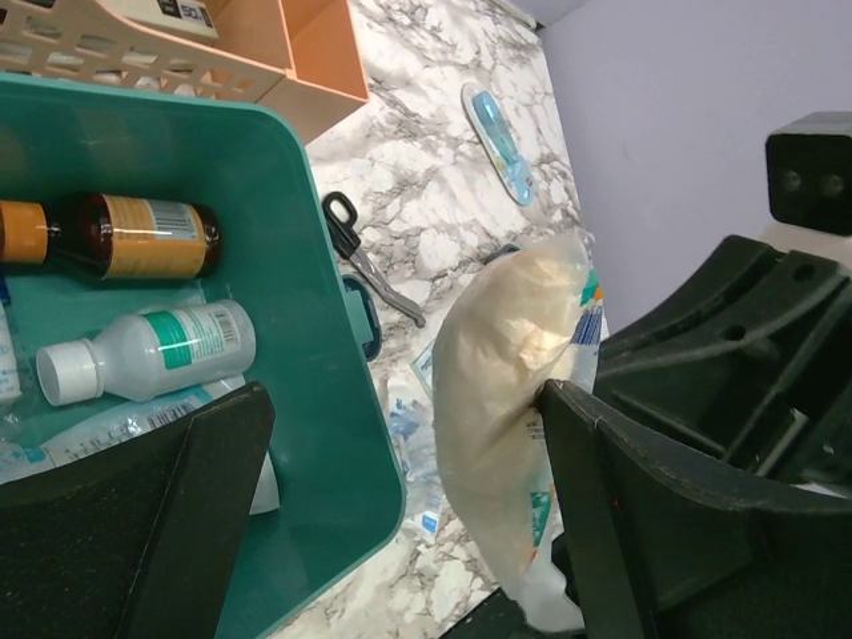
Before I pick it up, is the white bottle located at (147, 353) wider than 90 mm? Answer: Nope
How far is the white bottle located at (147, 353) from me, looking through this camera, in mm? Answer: 256
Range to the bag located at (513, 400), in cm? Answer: 13.6
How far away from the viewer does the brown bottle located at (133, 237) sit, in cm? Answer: 26.2
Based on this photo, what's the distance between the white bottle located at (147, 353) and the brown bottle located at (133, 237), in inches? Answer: 2.4
